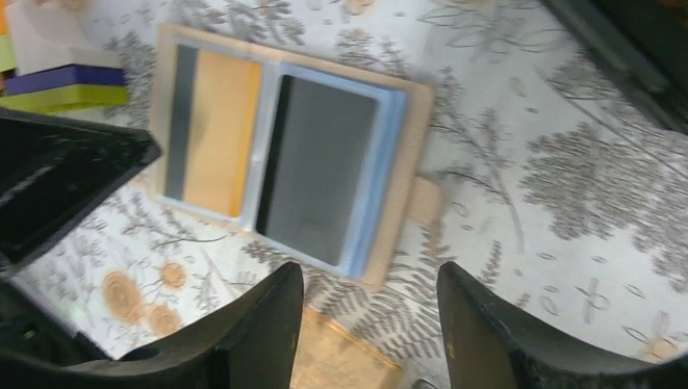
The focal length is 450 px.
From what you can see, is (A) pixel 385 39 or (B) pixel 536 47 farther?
(A) pixel 385 39

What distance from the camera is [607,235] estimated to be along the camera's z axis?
7.21 inches

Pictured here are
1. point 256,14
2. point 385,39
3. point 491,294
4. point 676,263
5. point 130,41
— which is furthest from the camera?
point 130,41

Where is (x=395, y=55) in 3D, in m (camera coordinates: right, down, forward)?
(0.024, -0.064, 0.210)

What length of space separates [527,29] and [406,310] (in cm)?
14.3

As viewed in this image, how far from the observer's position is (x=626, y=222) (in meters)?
0.179

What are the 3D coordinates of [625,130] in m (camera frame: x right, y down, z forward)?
(0.113, -0.026, 0.174)

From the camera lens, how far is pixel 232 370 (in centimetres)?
7.5

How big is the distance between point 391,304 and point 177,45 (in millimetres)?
186

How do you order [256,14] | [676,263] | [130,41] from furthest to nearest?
[130,41] > [256,14] > [676,263]

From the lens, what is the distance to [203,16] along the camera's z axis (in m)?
0.252

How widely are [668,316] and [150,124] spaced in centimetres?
28.8

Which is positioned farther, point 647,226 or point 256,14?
point 256,14

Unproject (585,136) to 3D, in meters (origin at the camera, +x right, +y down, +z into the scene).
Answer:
(0.100, -0.024, 0.181)

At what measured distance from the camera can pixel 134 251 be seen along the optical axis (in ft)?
1.015

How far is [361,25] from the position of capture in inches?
8.43

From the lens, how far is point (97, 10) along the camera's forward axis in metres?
0.284

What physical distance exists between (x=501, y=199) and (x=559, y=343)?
13.0 centimetres

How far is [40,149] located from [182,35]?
105mm

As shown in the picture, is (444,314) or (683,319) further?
(683,319)

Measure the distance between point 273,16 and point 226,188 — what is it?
94 millimetres

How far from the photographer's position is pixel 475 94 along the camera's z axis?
19.7cm

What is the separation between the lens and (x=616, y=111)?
17.4 cm
